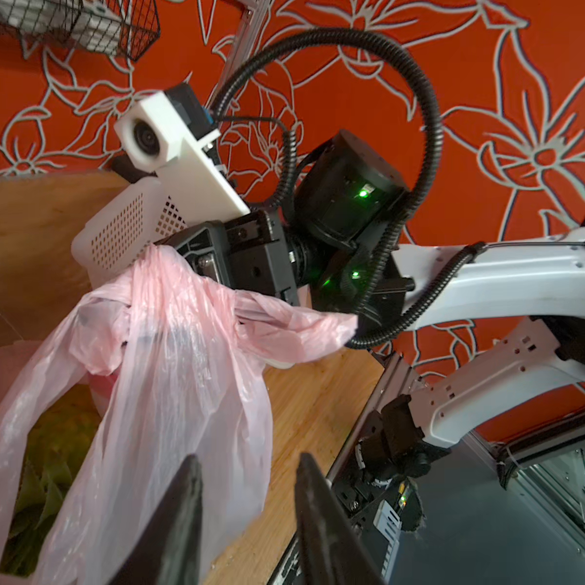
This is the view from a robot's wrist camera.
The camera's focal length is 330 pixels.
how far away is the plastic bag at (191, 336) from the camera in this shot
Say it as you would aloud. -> sixteen centimetres
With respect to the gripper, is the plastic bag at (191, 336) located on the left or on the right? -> left
